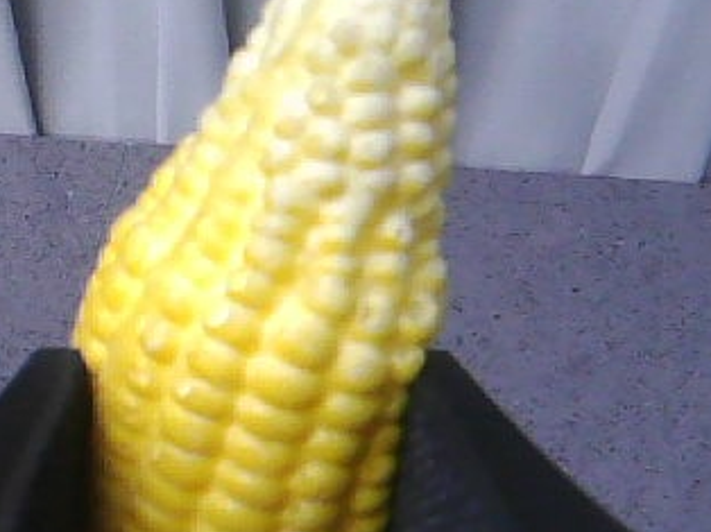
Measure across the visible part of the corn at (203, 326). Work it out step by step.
Real size ≈ 3.6 cm
Edge pixels: (81, 317), (426, 343)
Apparent size = √((426 - 81)² + (343 - 317)²) = 346 px
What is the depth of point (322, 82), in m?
0.100
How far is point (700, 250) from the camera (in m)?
0.634
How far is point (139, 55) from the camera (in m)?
0.672
